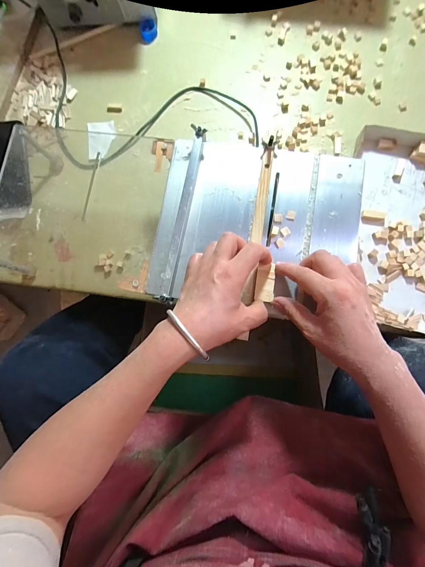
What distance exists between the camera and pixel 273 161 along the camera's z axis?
15.16 inches

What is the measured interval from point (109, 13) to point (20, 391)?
67.1 centimetres

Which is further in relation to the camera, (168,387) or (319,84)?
(168,387)

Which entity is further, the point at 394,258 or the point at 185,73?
the point at 185,73

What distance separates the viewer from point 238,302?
0.972ft

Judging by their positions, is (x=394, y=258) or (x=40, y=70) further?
(x=40, y=70)

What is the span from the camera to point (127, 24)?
0.54 metres

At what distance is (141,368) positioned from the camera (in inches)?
10.56

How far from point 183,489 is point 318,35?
0.77m

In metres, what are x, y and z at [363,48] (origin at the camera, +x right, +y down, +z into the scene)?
(0.273, -0.425, 0.499)

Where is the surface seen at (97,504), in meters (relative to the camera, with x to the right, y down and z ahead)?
(-0.146, 0.282, 0.351)

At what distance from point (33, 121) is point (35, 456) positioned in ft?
1.82

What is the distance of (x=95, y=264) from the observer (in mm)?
482

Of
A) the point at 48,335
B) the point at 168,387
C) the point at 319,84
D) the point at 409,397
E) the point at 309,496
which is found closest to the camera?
the point at 409,397

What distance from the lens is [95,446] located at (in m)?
0.26

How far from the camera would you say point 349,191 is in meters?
0.37

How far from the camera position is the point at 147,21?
52.5cm

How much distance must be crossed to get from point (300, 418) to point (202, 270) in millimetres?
257

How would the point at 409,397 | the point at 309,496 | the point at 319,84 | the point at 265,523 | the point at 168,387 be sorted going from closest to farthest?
1. the point at 409,397
2. the point at 265,523
3. the point at 309,496
4. the point at 319,84
5. the point at 168,387

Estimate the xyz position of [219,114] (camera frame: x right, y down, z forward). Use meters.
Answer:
(0.013, -0.312, 0.508)

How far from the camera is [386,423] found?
0.896 ft

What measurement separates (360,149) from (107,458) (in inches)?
22.18

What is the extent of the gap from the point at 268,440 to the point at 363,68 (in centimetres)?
64.7
